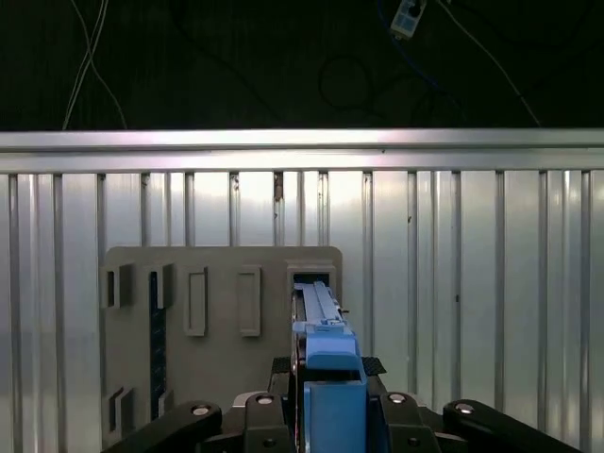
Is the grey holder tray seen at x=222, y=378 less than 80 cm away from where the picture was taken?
Yes.
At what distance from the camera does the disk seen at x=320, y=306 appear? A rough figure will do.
Approximately 19 cm.
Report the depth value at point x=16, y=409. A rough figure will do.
Approximately 34 cm.
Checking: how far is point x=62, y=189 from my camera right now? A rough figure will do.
Approximately 33 cm.
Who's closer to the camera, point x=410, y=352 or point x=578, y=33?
Point x=410, y=352.
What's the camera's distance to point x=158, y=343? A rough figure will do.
Approximately 32 cm.
